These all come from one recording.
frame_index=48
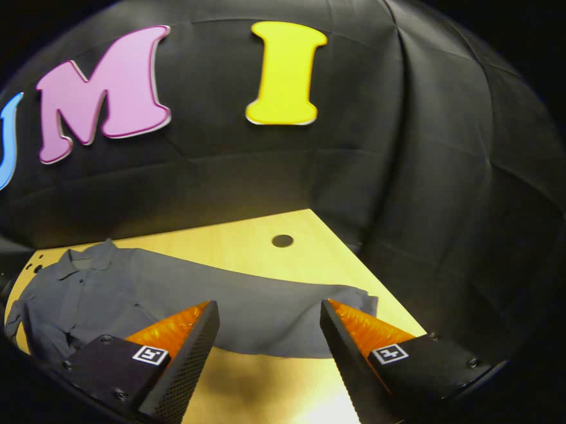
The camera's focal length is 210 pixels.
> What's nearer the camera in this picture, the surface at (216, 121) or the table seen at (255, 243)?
the surface at (216, 121)
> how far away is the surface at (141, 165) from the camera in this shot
roughly 371 mm
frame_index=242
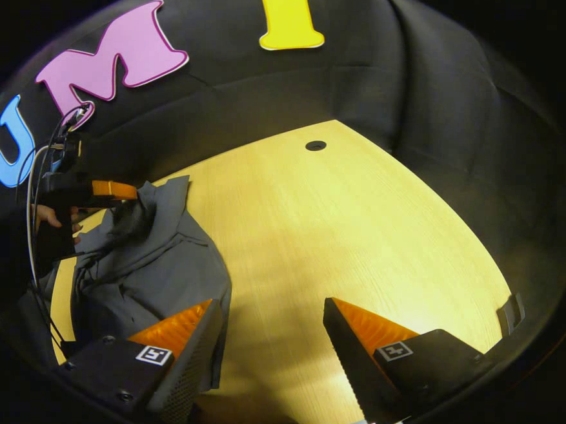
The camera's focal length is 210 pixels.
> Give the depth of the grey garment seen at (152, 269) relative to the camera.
roughly 334 mm
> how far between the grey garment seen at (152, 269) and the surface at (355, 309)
roughly 378 mm
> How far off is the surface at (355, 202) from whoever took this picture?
roughly 349 mm
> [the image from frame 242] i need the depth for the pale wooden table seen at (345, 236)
roughly 306 mm
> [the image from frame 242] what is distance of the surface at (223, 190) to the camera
roughly 471 mm
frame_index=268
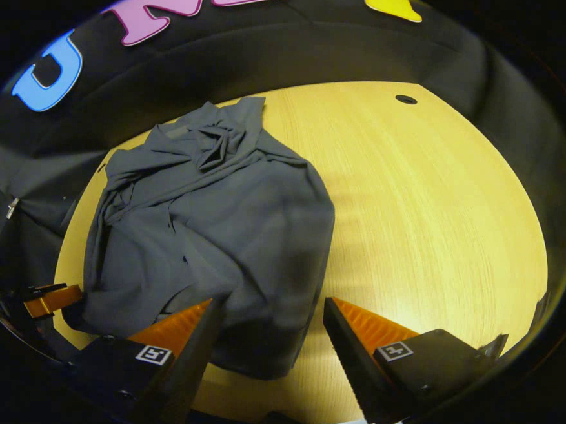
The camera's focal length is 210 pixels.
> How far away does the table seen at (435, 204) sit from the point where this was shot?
roughly 218 mm
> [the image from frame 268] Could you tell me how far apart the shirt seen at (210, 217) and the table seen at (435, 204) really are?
roughly 311 mm
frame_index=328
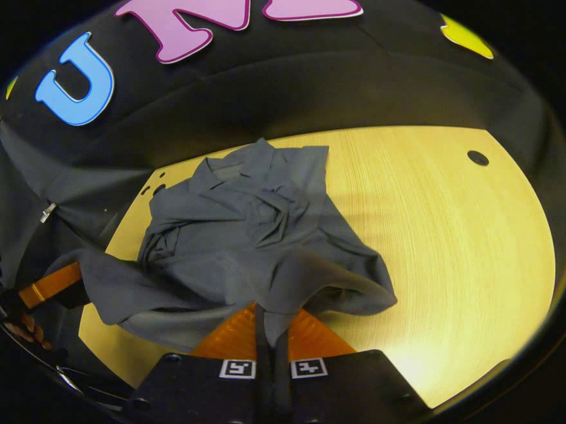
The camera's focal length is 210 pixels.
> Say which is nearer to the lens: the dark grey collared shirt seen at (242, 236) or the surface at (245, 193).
the dark grey collared shirt seen at (242, 236)
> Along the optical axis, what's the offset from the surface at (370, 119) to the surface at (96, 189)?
roughly 175 mm
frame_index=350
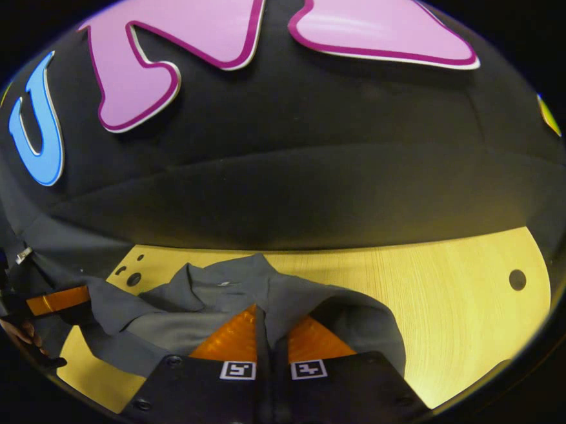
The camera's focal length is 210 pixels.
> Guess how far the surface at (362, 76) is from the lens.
roughly 126 mm
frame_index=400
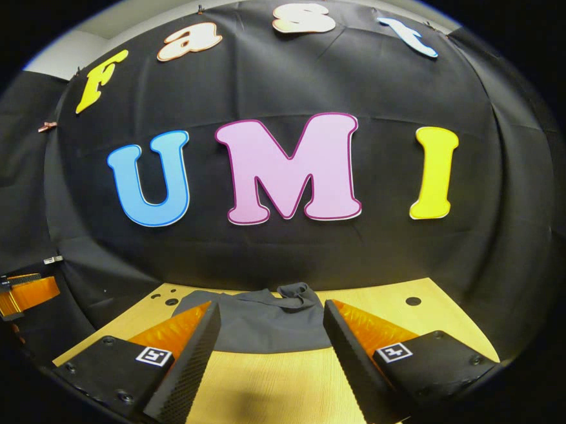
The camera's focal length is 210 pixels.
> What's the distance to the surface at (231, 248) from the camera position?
roughly 622 mm
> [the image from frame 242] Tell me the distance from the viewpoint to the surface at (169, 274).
roughly 320 mm
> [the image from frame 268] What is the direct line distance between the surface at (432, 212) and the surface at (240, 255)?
roughly 246 mm
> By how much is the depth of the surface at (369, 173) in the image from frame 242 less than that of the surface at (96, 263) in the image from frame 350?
115 mm
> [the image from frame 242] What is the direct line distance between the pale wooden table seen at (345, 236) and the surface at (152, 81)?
roughly 536 mm
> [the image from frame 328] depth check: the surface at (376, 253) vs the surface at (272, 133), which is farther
the surface at (272, 133)
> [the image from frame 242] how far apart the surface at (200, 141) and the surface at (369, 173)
roughly 451 mm
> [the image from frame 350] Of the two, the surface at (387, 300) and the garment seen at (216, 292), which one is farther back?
the garment seen at (216, 292)
